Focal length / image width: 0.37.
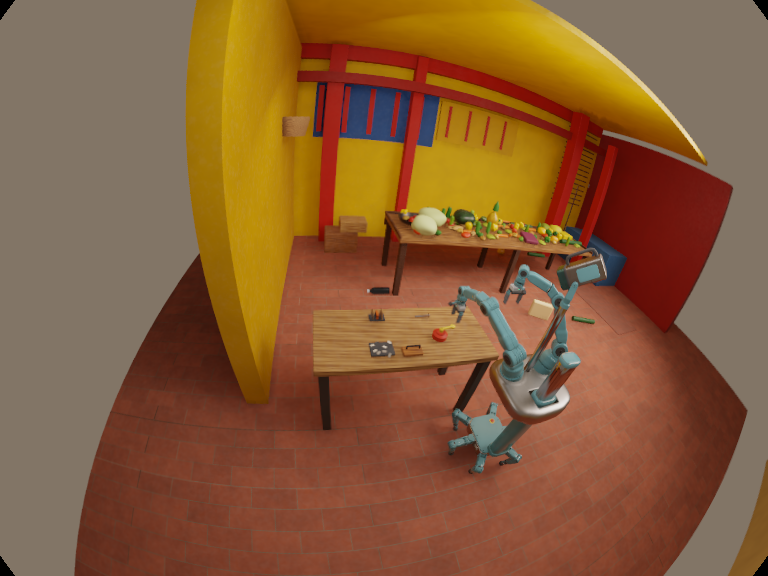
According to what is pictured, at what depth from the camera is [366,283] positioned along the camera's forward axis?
4004mm

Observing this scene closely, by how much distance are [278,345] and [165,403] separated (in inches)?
53.28

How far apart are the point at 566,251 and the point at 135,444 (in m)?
6.050

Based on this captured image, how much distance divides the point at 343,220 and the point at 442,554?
450.7 centimetres

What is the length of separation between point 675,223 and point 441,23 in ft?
18.801

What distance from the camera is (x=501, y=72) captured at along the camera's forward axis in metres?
3.434

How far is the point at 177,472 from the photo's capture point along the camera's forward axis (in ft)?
4.722

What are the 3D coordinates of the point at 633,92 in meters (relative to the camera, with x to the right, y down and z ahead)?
(3.024, -2.370, 1.844)

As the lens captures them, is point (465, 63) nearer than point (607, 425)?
No

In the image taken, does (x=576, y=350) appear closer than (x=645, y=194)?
Yes

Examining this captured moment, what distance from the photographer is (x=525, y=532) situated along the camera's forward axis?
1.376 meters

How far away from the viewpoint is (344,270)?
423.2 cm

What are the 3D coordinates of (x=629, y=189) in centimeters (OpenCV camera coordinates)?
(570.6, -229.0, 451.4)

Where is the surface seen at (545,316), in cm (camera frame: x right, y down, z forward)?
(239.5, 42.3, 370.3)

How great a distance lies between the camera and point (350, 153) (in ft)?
14.576

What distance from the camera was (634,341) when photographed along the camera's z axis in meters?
3.492

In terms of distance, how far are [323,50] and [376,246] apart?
3.564 metres

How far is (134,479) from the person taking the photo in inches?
48.26

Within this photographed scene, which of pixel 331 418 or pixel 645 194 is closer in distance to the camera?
pixel 331 418

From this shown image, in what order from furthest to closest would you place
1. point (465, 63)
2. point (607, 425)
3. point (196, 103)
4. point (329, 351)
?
point (465, 63) > point (607, 425) > point (329, 351) > point (196, 103)

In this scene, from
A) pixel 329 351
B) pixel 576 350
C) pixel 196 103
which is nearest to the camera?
pixel 196 103

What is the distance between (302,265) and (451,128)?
11.587ft

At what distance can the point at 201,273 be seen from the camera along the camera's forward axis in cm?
369.2
